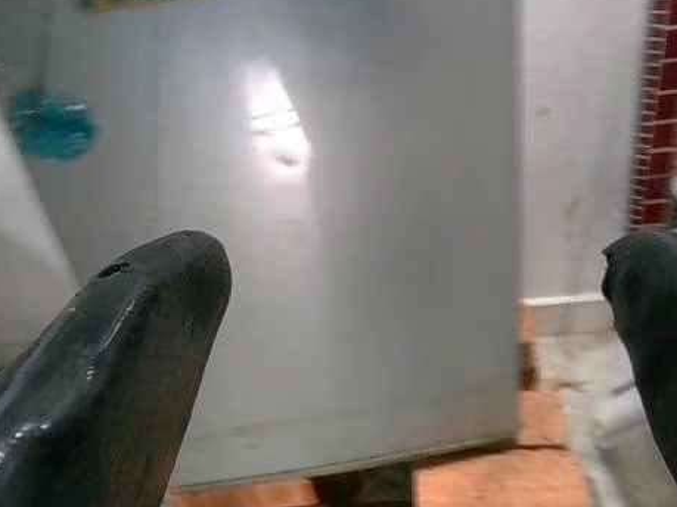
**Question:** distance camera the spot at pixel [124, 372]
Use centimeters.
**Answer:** Roughly 6.8 cm.

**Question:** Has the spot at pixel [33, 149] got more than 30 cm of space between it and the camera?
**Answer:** yes

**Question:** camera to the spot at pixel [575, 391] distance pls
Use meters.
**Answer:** I'd say 1.051 m.

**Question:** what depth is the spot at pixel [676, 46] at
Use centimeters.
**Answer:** I'd say 84.9 cm.

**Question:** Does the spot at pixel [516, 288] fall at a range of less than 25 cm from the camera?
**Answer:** no

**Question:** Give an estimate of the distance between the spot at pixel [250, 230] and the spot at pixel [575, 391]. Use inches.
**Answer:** About 29.9 in apart.

